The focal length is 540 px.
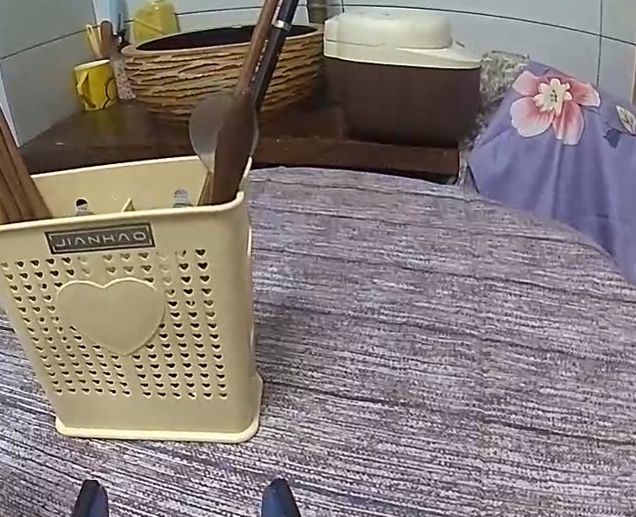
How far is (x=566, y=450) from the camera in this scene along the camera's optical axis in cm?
30.1

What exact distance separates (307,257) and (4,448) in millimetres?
305

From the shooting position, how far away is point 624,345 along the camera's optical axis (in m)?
0.39

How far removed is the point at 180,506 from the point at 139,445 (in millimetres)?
54

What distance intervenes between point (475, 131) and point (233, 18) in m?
0.66

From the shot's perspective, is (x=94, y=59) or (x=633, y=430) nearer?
(x=633, y=430)

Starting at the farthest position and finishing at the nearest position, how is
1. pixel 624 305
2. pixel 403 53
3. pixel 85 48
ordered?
pixel 85 48, pixel 403 53, pixel 624 305

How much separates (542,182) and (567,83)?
163mm

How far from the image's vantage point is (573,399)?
0.34 metres

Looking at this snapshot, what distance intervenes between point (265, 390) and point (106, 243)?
0.528 ft

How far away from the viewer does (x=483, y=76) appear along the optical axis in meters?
0.87

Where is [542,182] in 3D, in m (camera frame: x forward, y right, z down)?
(0.731, 0.326, -0.118)

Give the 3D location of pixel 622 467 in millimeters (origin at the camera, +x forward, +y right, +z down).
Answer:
(283, 198, 114)

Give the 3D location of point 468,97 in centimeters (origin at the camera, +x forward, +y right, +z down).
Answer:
(75.2, 22.7, -23.7)

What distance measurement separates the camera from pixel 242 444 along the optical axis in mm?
308

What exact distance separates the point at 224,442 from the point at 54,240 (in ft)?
0.51

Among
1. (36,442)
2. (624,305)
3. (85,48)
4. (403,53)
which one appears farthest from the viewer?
(85,48)

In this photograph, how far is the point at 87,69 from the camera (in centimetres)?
107.0

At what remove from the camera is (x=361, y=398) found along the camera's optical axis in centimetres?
34.3

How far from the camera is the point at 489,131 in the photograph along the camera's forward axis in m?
0.78

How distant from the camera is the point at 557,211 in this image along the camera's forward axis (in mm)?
727

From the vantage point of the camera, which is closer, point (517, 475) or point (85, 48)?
point (517, 475)

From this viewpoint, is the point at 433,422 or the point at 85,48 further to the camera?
the point at 85,48
